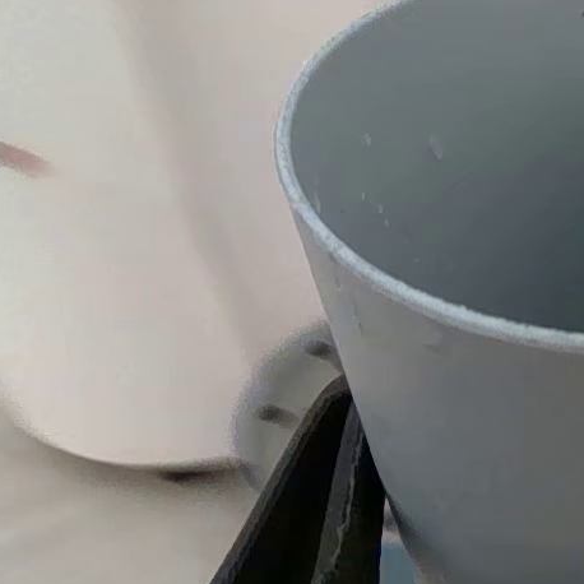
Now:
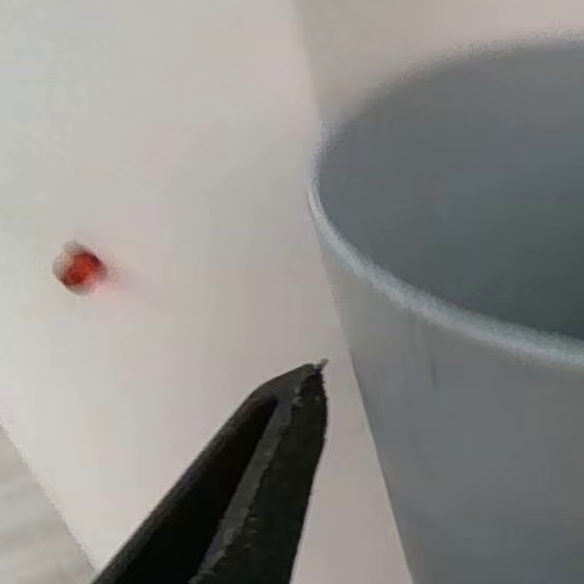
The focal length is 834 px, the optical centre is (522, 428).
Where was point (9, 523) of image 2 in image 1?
out of view
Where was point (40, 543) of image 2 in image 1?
out of view
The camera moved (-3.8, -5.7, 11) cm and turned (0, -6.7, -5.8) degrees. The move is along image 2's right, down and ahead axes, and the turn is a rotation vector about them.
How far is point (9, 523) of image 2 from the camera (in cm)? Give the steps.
Match in image 1: out of view, so can't triangulate
Estimated depth: about 31.1 cm
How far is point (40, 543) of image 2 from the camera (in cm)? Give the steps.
Match in image 1: out of view, so can't triangulate
Estimated depth: about 30.1 cm
